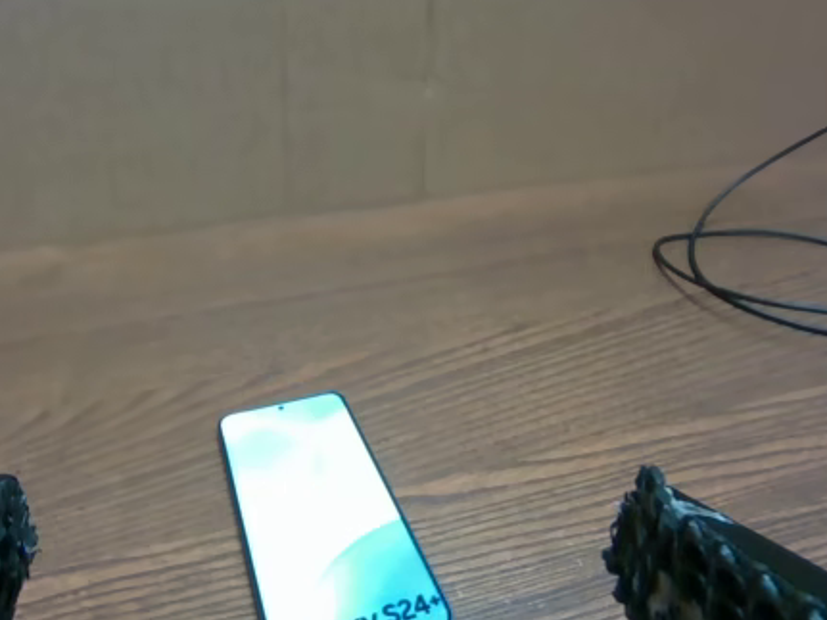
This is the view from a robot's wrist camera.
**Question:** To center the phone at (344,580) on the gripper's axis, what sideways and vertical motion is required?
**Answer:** Aligning the claw with the phone at (344,580) in gripper coordinates takes 0.2in to the right and 6.2in down.

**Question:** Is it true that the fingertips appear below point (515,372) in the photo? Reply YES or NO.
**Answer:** YES.

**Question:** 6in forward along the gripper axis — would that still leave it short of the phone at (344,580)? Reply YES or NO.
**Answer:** NO

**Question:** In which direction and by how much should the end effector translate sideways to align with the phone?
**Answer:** The side offset from the fingertips to the phone works out to 0.2in to the right.

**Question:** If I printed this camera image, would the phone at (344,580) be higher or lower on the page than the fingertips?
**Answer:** In the camera image, the phone at (344,580) appears lower than the fingertips.

